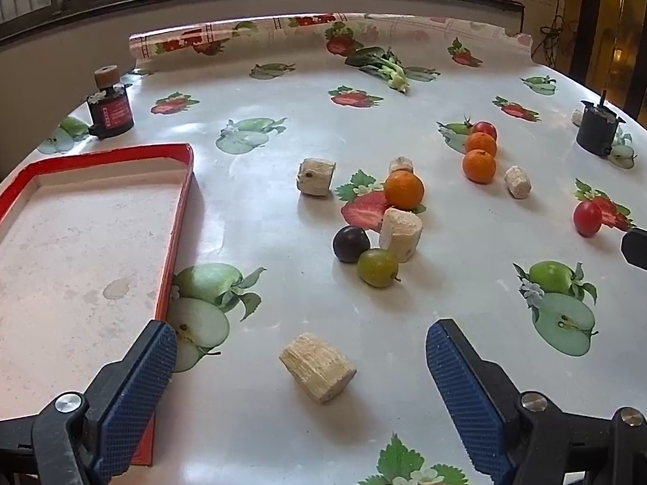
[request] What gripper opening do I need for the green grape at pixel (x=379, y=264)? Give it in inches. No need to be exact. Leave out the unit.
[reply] 1
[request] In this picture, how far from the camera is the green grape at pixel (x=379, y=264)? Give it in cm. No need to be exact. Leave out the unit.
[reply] 24
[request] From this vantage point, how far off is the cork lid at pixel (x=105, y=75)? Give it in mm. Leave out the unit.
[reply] 418
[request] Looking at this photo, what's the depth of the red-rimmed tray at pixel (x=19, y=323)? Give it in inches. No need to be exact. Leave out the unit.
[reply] 8
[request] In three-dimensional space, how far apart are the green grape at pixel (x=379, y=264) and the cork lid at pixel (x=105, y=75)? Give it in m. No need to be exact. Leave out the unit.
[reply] 0.41
